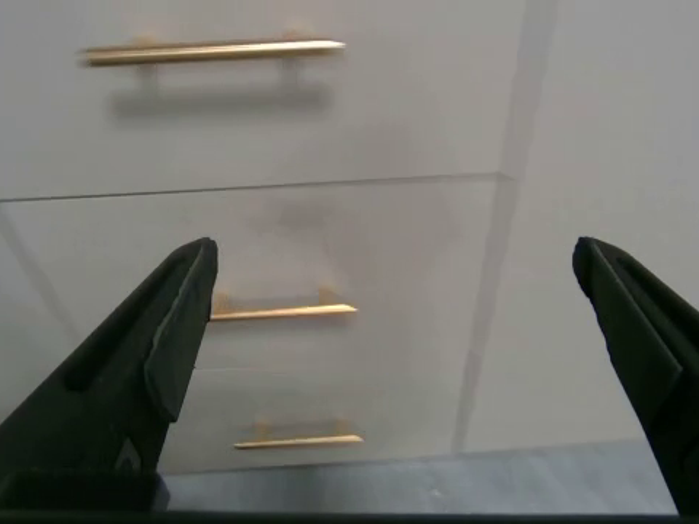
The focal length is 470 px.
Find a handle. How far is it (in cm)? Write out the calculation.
Position in the image: (283, 48)
Endpoints: (82, 57), (343, 43)
Apparent span = √((343 - 82)² + (57 - 43)²) = 261 px
Actual span ≈ 15.2 cm
Depth = focal length × actual span / apparent span = 470 × 15.2 / 261 = 27.4 cm
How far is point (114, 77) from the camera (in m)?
0.296
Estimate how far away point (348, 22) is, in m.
0.287
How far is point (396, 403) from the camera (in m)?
0.608
